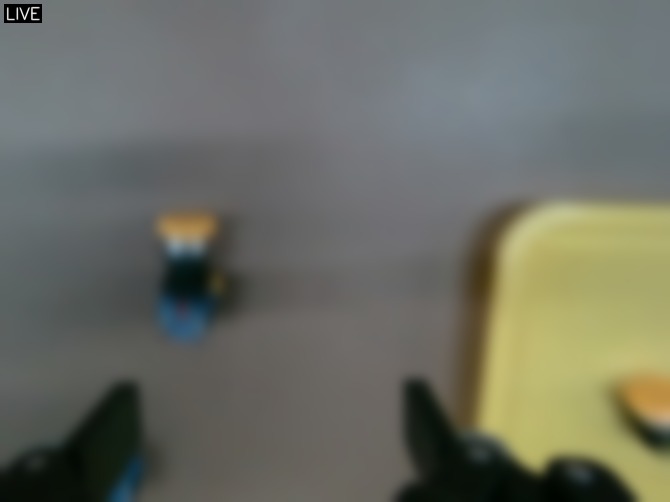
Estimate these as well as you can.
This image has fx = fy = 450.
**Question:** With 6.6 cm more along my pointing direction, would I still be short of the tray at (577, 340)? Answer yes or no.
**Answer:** Yes.

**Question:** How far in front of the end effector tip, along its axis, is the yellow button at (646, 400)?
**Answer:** 13.2 cm.

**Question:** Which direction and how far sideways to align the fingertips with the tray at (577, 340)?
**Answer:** Right by 20.9 cm.

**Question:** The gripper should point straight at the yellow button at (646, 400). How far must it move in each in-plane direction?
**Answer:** Right by 25.0 cm, down by 7.7 cm.

